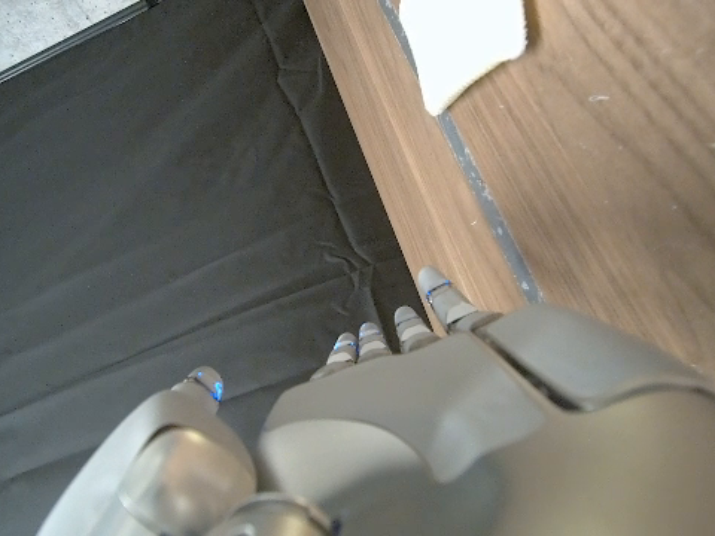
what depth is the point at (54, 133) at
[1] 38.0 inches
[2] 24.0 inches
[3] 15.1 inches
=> 2
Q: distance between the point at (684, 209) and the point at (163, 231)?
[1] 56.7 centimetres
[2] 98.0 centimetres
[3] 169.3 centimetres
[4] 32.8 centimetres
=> 1
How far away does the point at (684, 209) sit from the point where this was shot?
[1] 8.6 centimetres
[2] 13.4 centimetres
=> 2
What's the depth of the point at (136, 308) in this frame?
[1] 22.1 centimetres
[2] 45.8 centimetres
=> 2
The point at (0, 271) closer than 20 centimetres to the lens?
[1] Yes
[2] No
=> 2
